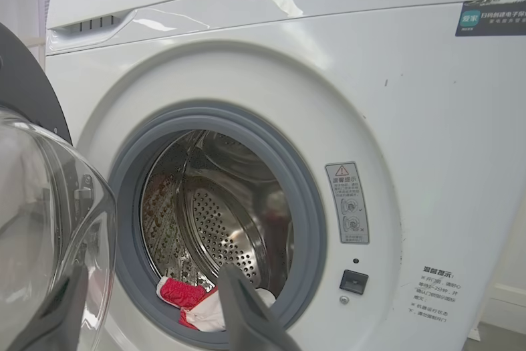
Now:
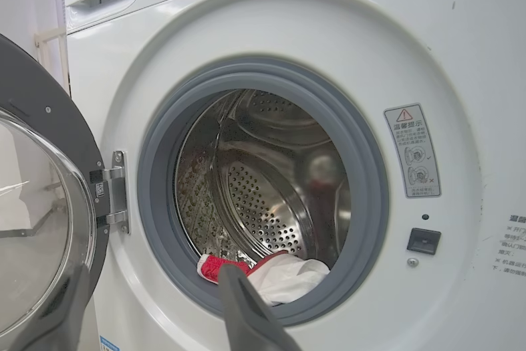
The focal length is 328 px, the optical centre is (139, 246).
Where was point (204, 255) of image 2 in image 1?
[164, 277]
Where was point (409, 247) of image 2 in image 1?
[341, 286]
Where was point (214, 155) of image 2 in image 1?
[181, 180]
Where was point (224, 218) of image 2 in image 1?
[187, 240]
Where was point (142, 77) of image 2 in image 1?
[115, 106]
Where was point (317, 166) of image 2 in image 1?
[273, 199]
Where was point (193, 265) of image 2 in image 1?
[153, 285]
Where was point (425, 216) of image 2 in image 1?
[355, 260]
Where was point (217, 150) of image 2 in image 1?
[184, 176]
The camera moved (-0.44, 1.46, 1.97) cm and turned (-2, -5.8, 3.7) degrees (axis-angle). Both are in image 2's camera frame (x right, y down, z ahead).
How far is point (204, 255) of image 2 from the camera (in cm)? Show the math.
In image 1: (164, 277)
Lens distortion: small
Without the rotation = (164, 277) rotated by (2, 5.8, -3.7) degrees = (199, 263)
Parallax in y = 263 − 255 = 8 px, too small to triangulate
Depth ≈ 55.0 cm
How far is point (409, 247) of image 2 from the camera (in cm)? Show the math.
In image 1: (341, 286)
Lens distortion: too large to triangulate
Depth ≈ 30.3 cm
